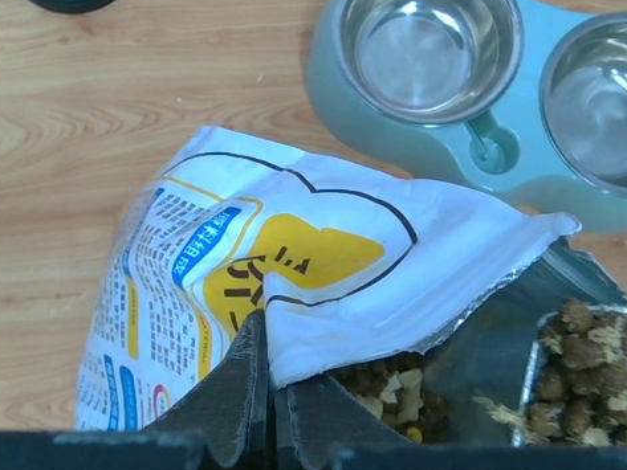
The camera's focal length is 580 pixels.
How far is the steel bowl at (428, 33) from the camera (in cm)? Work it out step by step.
Actual span ≈ 13.2 cm
Edges: (336, 2), (517, 65)
Apparent span = √((517 - 336)² + (65 - 2)²) = 192 px
Depth = focal length · actual span / apparent span = 580 · 13.2 / 192 = 39.9 cm
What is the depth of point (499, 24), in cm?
40.4
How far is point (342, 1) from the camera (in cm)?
39.6
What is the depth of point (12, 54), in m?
0.442
